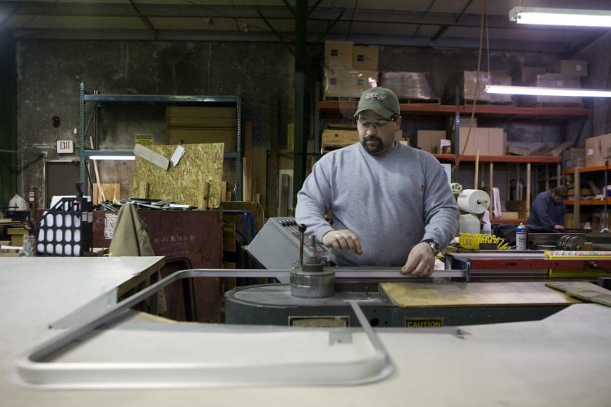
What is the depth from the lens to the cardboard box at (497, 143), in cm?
533.2
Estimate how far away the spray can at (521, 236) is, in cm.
202.9
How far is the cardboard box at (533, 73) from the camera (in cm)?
543.4
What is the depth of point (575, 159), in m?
5.172
